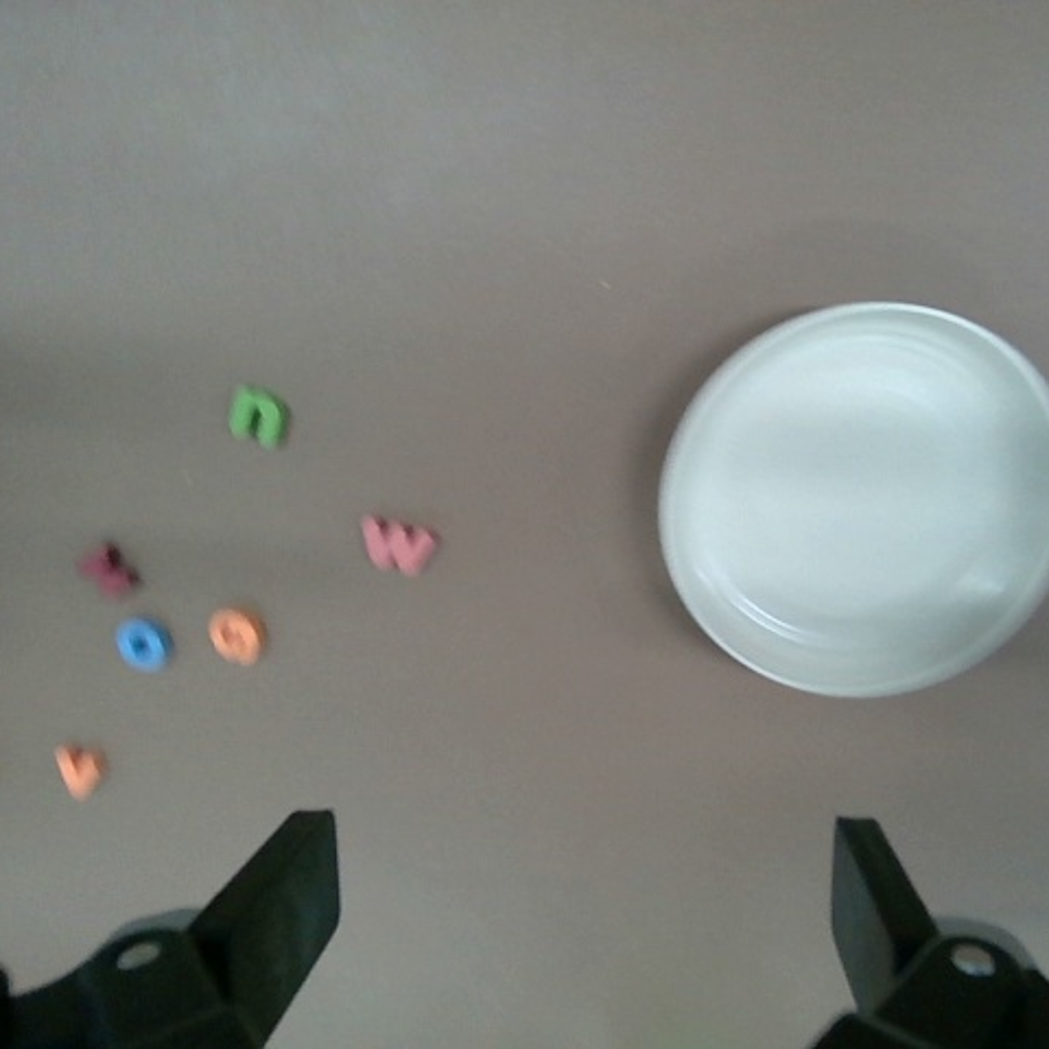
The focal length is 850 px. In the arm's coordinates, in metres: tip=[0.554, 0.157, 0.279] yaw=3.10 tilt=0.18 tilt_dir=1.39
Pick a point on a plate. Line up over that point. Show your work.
Plate: pixel (868, 508)
Where the gripper would land: (634, 485)
Gap right in the picture ≈ 0.120 m
Gap up in the picture ≈ -0.011 m
Picture right, in the arm's axes = (cos(yaw), sin(yaw)) = (cos(3.10), sin(3.10)) = (-0.999, 0.042)
Picture up, in the arm's axes = (-sin(yaw), cos(yaw)) = (-0.042, -0.999)
Move = gap right × picture right + gap up × picture up = 0.120 × (-0.999, 0.042) + (-0.011) × (-0.042, -0.999) = (-0.119, 0.016) m
New position = tip + move = (0.554, 0.157) + (-0.119, 0.016) = (0.435, 0.173) m
Distance to move = √((-0.119)² + 0.016²) = 0.120 m
Lined up before the move (within 0.02 m)? 0.120 ≥ 0.02, so no
